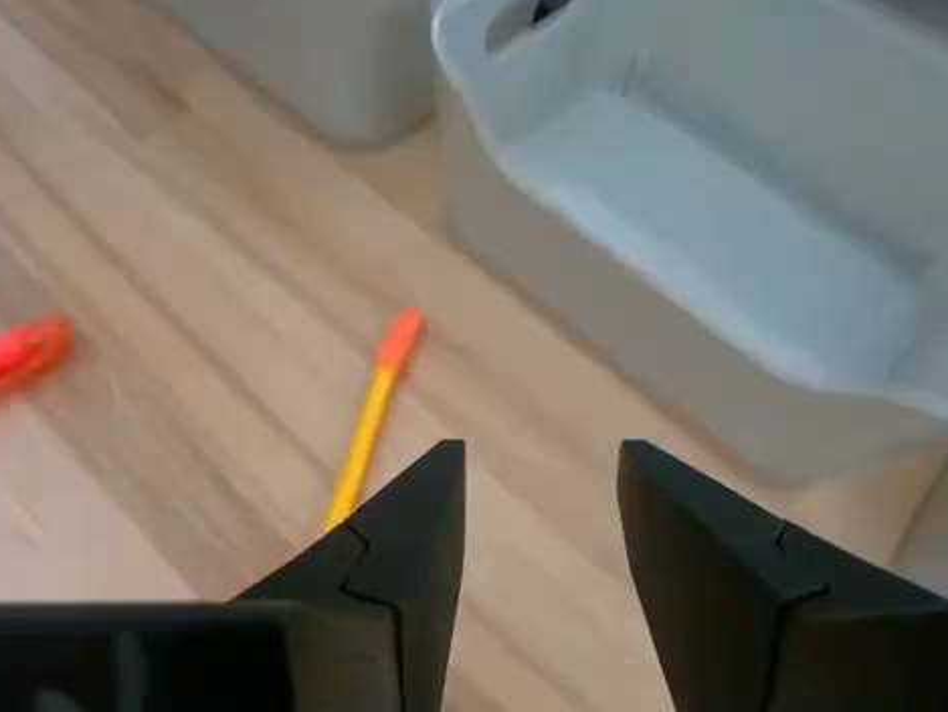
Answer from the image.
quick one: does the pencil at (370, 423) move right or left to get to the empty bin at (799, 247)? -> right
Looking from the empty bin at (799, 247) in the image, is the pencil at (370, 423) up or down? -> down
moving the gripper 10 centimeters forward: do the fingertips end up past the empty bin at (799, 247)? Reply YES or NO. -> NO
